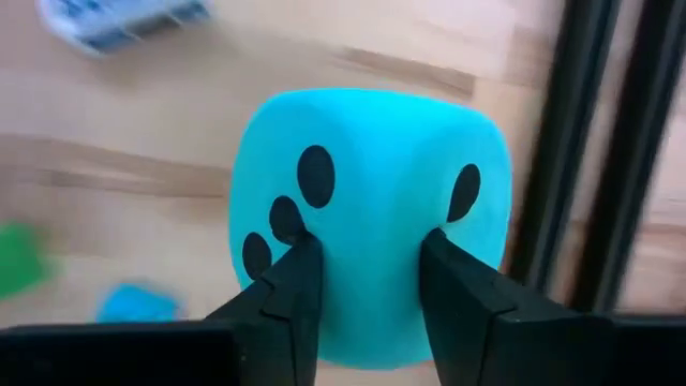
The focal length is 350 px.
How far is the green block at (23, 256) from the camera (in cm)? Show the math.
Real span ~ 3.4 cm
Opposite edges: (23, 224), (23, 288)
Apparent span = 288 - 224 = 64 px
Depth = focal length * real span / apparent span = 350 * 3.4 / 64 = 18.6 cm
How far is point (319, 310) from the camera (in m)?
0.092
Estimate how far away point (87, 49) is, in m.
0.166
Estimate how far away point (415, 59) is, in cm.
20.2
